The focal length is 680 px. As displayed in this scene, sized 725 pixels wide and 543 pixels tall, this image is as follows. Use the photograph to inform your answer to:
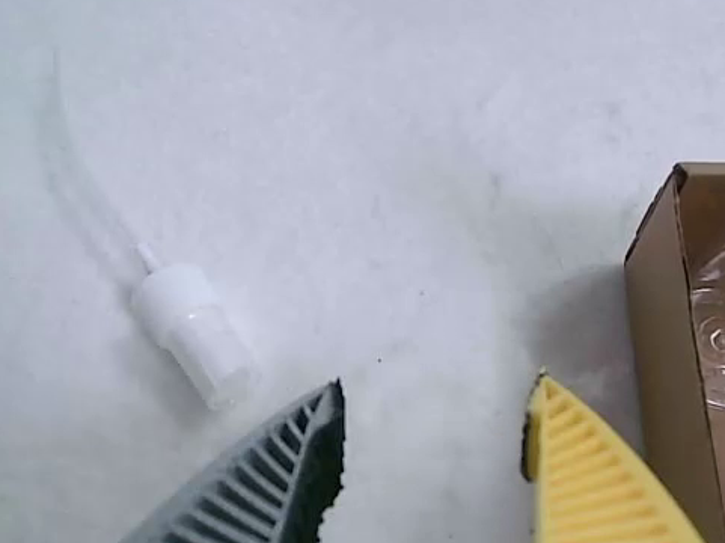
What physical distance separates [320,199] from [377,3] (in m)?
0.083

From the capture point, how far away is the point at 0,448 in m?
0.191

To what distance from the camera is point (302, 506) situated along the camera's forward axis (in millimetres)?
104

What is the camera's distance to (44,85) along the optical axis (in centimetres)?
24.2

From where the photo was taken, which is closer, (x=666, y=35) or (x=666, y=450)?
(x=666, y=450)

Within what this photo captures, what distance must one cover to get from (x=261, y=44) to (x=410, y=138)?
0.211 ft

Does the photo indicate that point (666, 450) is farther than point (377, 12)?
No

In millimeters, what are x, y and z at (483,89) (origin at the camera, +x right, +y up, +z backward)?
(43, 64, -242)

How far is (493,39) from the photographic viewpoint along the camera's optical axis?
250 mm

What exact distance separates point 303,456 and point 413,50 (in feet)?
0.584

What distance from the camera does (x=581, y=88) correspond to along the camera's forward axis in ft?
0.795

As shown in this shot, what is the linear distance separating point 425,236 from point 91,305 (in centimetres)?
10.5

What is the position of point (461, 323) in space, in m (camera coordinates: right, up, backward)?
(0.030, -0.016, -0.208)

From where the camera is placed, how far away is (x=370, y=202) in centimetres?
22.4

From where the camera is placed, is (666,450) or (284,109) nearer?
(666,450)

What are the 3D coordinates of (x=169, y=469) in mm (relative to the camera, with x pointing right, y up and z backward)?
(-53, -54, -189)

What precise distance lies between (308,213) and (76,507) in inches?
4.23

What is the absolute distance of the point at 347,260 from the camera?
0.216 metres

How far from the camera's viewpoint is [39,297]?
0.211 m

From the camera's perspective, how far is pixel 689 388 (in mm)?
155

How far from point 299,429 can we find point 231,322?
0.094 metres
